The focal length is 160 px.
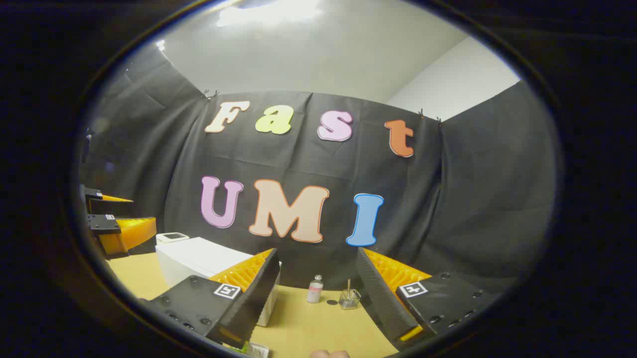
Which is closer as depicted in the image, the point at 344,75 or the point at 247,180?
the point at 247,180

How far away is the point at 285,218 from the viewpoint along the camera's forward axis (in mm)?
731

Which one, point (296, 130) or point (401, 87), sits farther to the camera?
point (401, 87)

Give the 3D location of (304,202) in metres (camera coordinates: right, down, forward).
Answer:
(-0.073, 0.107, 0.748)

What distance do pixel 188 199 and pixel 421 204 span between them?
131.6 centimetres

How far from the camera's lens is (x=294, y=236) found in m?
0.72

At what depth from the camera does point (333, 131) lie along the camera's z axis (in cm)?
83.3

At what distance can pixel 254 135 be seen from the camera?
0.80m

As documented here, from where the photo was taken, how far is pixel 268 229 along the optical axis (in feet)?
2.36

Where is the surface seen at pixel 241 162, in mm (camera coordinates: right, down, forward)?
(-424, -122, 771)

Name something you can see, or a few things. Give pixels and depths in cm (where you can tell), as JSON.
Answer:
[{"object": "microwave", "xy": [199, 263]}, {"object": "small bottle", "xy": [314, 290], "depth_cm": 53.8}, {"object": "stick", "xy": [349, 285], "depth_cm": 60.3}]

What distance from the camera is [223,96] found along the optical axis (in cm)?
83.4

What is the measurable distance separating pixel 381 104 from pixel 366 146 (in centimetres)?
40.2

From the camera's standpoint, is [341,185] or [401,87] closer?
[341,185]

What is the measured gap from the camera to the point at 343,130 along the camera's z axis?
834 millimetres

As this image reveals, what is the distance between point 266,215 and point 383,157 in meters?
0.69

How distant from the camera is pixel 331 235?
0.73m

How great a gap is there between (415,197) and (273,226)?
0.76 metres
